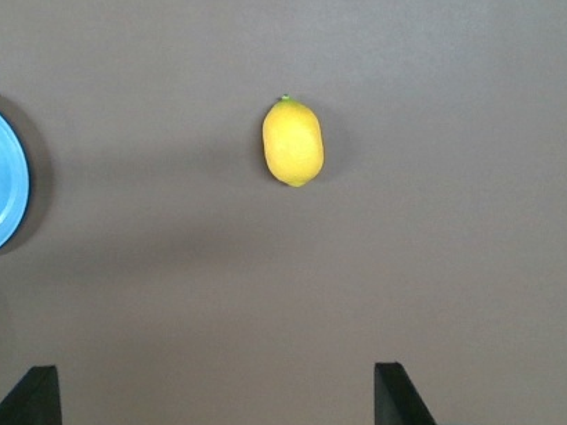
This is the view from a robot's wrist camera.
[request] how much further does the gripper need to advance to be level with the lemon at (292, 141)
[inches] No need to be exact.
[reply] About 15in along the axis.
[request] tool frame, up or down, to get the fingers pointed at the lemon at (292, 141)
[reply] It's up.
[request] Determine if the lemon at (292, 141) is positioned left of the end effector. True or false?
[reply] False.
